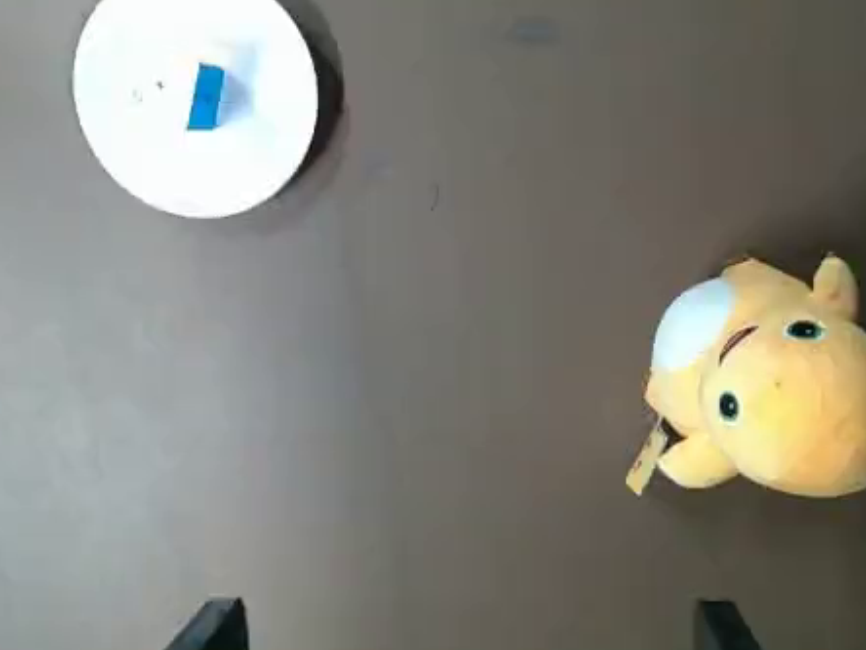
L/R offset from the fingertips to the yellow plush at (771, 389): Right: 6 inches.
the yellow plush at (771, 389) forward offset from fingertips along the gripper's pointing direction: 10 inches.
